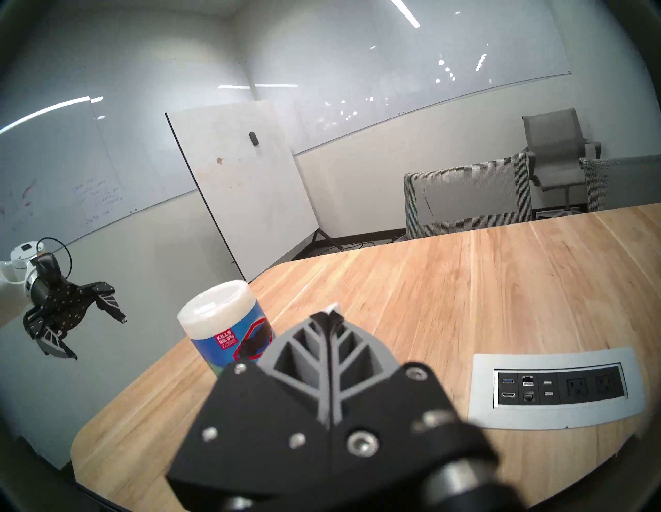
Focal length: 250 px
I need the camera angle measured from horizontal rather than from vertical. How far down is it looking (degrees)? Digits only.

21

